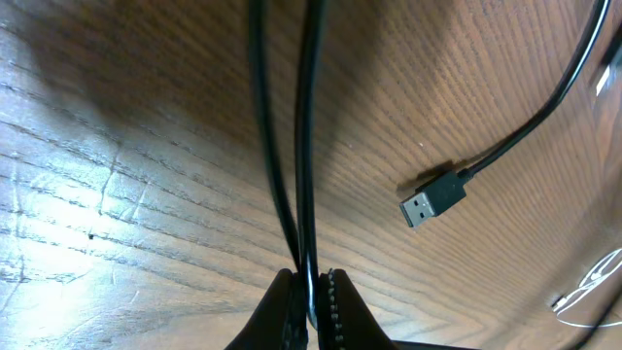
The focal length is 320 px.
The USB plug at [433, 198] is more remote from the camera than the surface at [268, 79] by 56 mm.
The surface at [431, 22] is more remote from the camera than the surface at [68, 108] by 31 mm.
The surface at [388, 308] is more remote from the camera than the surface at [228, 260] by 89 mm.
